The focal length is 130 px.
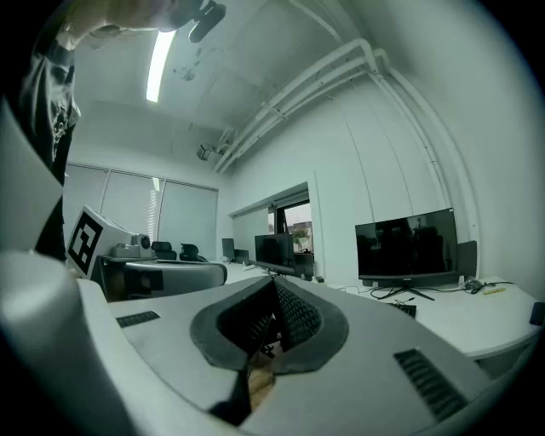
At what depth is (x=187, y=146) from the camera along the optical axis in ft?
8.458

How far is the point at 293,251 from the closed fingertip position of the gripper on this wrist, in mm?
1067

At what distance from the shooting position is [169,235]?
2.162 metres

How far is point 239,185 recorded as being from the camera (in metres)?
2.720

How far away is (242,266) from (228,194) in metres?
1.844

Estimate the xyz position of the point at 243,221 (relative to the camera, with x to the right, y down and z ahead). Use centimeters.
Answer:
(-59.4, 16.1, 266.5)

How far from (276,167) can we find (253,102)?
1.599m

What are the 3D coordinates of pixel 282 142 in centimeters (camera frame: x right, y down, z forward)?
(15.2, -109.2, 182.4)

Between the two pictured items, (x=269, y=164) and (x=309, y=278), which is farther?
(x=269, y=164)

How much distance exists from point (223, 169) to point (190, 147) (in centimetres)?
101.8

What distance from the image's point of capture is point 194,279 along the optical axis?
0.108 m

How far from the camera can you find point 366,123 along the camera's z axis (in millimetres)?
932

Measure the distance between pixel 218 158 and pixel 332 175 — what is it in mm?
2698

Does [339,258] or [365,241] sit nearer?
[365,241]

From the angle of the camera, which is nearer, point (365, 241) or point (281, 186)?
point (365, 241)

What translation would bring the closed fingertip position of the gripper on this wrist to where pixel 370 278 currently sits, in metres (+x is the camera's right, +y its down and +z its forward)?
(0.641, 0.359, 0.558)

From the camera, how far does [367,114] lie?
91.6cm

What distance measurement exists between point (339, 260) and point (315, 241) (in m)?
0.292

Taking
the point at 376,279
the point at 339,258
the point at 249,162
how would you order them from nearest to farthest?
the point at 376,279 < the point at 339,258 < the point at 249,162

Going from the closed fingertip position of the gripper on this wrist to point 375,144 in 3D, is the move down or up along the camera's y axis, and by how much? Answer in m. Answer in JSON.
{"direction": "up", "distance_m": 0.670}

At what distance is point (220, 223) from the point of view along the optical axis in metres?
2.895

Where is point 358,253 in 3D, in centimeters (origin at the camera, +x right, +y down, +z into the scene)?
(57.9, 26.5, 76.2)

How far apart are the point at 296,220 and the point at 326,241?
73.6 cm

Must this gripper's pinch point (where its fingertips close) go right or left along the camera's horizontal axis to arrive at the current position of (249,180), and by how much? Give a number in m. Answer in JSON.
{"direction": "left", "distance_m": 0.418}

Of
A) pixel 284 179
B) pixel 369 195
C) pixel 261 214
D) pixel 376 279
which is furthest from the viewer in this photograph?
pixel 261 214

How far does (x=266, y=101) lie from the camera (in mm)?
1382

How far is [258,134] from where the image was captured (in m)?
1.894
